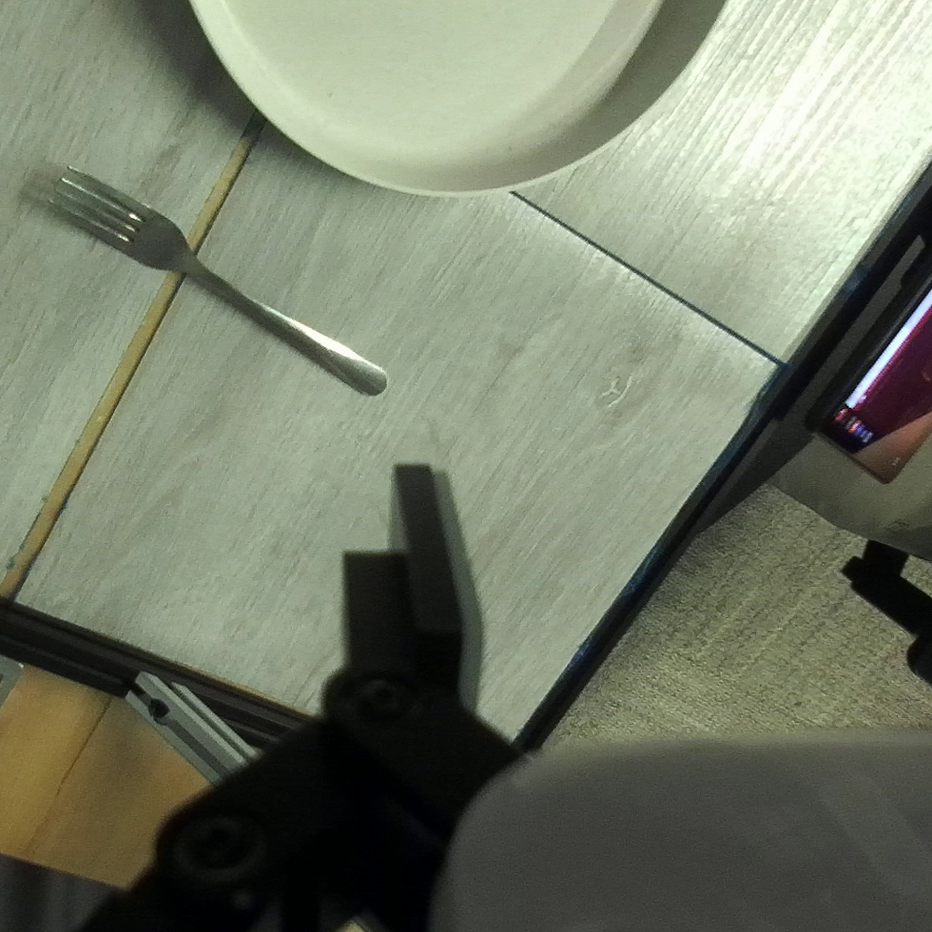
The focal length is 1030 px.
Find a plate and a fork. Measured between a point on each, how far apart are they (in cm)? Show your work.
Plate: at (452, 98), depth: about 45.9 cm
Fork: at (128, 226), depth: about 45.8 cm
Difference in the image plane: about 15.6 cm
Depth difference = 45.9 - 45.8 = 0.1 cm
Straight-line distance = sqrt(difference in the image plane^2 + depth difference^2) = sqrt(15.6^2 + 0.1^2) = 15.6 cm
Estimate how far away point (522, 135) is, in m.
0.469
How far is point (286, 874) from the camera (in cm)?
9.4
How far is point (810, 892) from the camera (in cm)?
6.9
